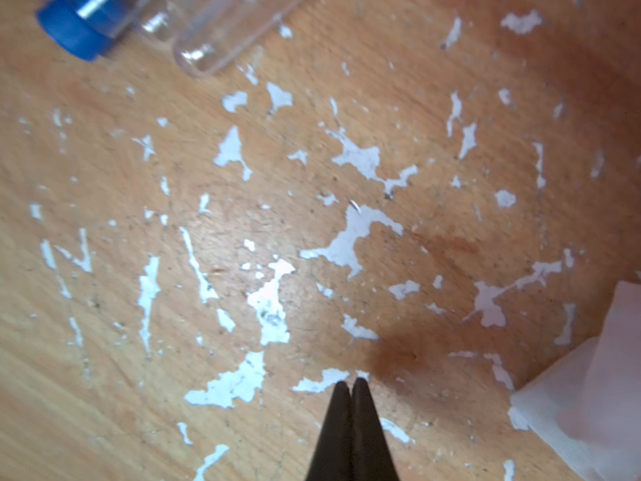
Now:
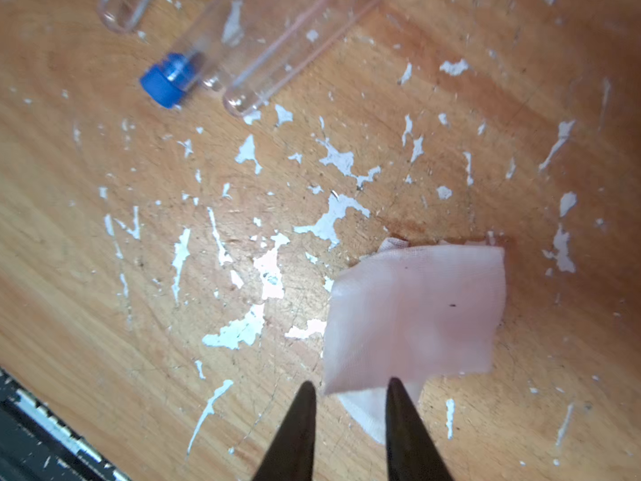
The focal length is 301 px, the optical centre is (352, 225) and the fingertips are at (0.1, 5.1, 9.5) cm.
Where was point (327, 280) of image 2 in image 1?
[347, 318]
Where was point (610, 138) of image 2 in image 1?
out of view
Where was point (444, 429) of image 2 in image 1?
out of view
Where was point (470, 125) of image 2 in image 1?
[544, 105]
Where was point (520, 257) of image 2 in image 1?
[607, 281]
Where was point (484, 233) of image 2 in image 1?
[559, 252]
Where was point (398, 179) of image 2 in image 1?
[441, 183]
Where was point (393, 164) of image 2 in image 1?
[435, 162]
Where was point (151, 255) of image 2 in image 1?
[109, 293]
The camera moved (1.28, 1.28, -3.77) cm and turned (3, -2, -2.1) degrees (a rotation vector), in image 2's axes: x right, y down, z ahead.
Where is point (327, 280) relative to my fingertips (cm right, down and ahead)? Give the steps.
Match in image 1: (347, 318)
Lens distortion: small
Corrected for the turn = (347, 318) rotated by (-3, 2, 2.1) degrees = (354, 335)
Shift in y = 335 − 280 = 55 px
Pixels from centre = 335 − 225 = 110 px
Depth = (focal length × move down − pixels from centre × move ahead) / shift = (301 × 1.28 − 110 × (-3.77)) / 55 = (385.28 − (-414.7)) / 55 = 799.98 / 55 = 14.5 cm
Right of the camera = (x − centre x) × depth / focal length = (327 − 352) × 14.5 / 301 = -1.2 cm
Down from the camera = (y − centre y) × depth / focal length = (280 − 225) × 14.5 / 301 = 2.6 cm
From the fingertips = (right, down, depth) − fingertips = (-1.2, 2.6, 14.5) − (0.1, 5.1, 9.5) = (-1.3, -2.5, 5.0) cm
Would closing now pinch that exact spot? no
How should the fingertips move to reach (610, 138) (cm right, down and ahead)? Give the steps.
Match in image 1: out of view, so can't triangulate
Depth by eye ≈ 12.5 cm
Right of the camera ≈ 10.8 cm
Down from the camera ≈ -3.4 cm
From the fingertips = (right, down, depth) − fingertips = (10.8, -3.4, 12.5) − (0.1, 5.1, 9.5) = (10.7, -8.5, 3.0) cm
Would closing now pinch that exact spot? no
